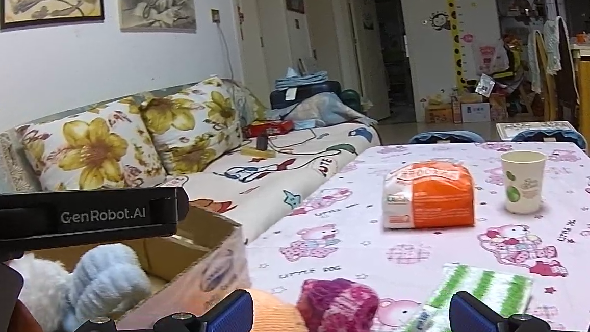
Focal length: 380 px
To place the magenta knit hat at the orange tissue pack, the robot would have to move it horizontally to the right in the image.
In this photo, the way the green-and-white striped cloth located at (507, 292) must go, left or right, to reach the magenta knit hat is left.
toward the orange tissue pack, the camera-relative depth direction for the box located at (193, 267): farther
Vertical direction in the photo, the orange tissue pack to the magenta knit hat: down.
